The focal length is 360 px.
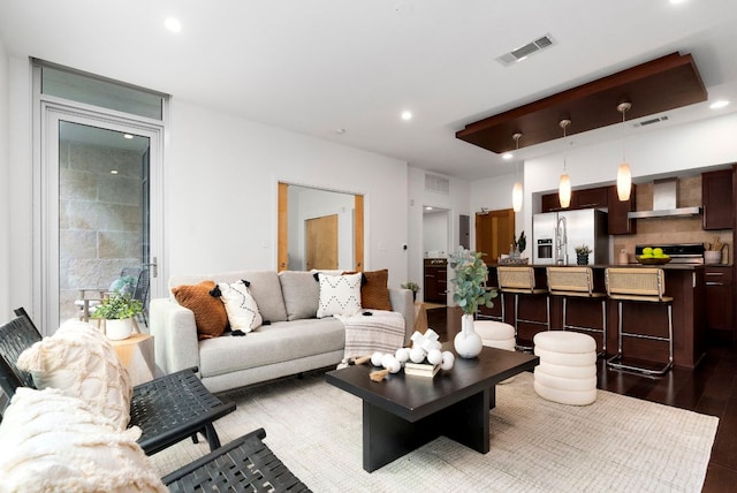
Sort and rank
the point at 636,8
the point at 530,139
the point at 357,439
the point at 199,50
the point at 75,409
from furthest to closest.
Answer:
the point at 530,139
the point at 199,50
the point at 636,8
the point at 357,439
the point at 75,409

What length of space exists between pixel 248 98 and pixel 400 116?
181 cm

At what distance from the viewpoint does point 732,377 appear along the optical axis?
3148 millimetres

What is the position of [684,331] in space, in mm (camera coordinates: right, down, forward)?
(3072, 823, 3473)

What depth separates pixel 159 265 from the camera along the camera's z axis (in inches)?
156

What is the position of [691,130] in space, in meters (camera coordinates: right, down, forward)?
(4.27, -1.53, 4.72)

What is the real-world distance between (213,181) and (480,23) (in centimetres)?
327

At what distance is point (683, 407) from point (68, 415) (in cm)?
344

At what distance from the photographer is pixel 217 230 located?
14.1 ft

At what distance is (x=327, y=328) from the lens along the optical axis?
10.0ft

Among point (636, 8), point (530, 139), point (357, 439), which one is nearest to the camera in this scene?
point (357, 439)

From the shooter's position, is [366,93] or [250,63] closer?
[250,63]

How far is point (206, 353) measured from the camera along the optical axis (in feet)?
8.01

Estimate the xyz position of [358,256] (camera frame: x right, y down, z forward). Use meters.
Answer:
(-0.16, 0.16, 5.93)

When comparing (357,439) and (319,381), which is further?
(319,381)

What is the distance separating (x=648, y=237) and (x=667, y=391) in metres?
3.60

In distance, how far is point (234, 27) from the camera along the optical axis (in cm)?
272

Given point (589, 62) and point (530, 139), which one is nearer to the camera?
point (589, 62)

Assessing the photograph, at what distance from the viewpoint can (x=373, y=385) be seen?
179cm

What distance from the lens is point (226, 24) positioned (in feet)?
8.84

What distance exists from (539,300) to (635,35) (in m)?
2.81

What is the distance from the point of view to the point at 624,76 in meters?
3.35

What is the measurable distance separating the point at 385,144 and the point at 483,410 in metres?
4.42
